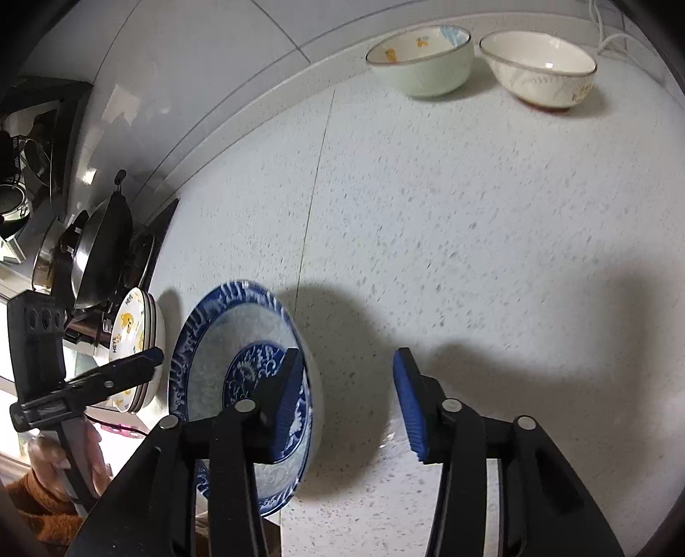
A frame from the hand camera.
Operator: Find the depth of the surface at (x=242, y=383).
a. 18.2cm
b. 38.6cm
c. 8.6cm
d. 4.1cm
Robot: a
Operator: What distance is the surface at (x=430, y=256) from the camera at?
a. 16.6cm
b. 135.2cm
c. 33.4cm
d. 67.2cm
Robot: a
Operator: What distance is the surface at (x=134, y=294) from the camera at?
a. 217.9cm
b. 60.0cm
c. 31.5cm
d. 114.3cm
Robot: c
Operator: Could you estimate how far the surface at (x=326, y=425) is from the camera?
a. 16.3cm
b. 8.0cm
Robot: a
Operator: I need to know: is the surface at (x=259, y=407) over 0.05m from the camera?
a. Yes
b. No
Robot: a
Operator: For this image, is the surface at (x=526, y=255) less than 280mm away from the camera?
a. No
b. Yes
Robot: b
